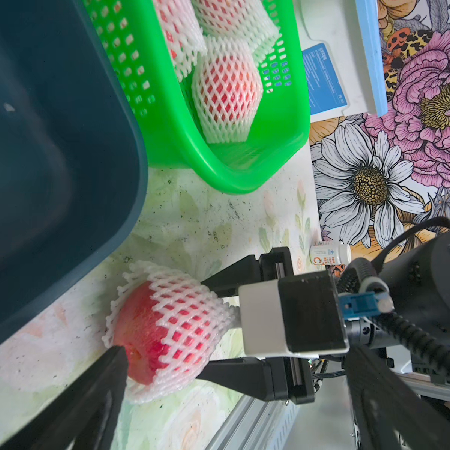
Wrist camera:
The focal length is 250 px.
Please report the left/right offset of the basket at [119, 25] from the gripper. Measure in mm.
left: 60
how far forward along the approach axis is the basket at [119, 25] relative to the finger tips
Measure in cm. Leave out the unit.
8.9
